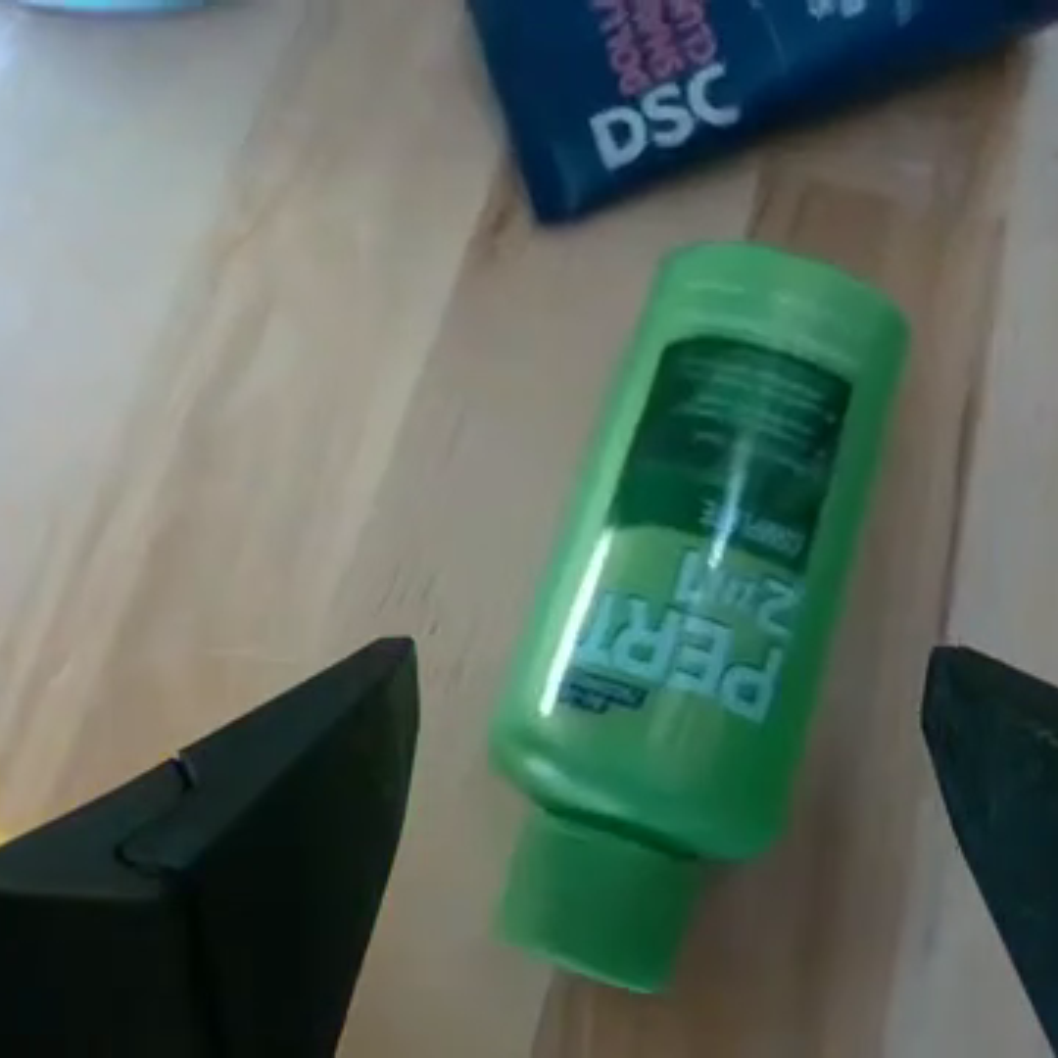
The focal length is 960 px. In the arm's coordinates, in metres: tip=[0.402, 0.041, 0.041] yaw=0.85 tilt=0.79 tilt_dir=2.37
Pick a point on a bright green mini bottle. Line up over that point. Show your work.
Bright green mini bottle: at (703, 589)
Spot straight below the gripper: (671, 712)
Offset right in the picture ~ 0.004 m
Offset up in the picture ~ 0.015 m
Picture right, in the arm's axes = (cos(yaw), sin(yaw)) = (cos(0.85), sin(0.85)) = (0.660, 0.751)
Picture up, in the arm's axes = (-sin(yaw), cos(yaw)) = (-0.751, 0.660)
Move = offset right * picture right + offset up * picture up = 0.004 * (0.660, 0.751) + 0.015 * (-0.751, 0.660) = (-0.009, 0.013) m
Goal = tip + move = (0.402, 0.041) + (-0.009, 0.013) = (0.393, 0.054) m
Length of the move = sqrt((-0.009)**2 + 0.013**2) = 0.016 m
Lined up before the move (within 0.02 m)? 0.016 < 0.02, so yes
